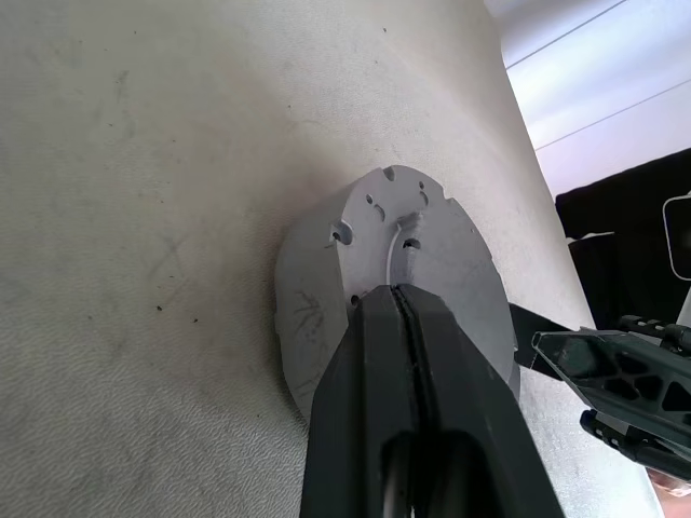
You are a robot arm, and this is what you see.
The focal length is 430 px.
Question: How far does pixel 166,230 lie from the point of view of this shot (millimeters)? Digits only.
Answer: 97

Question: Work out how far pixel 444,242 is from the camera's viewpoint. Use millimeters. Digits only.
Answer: 138

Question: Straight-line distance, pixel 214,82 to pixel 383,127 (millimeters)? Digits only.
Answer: 104

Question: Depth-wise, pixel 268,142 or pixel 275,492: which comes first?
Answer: pixel 275,492

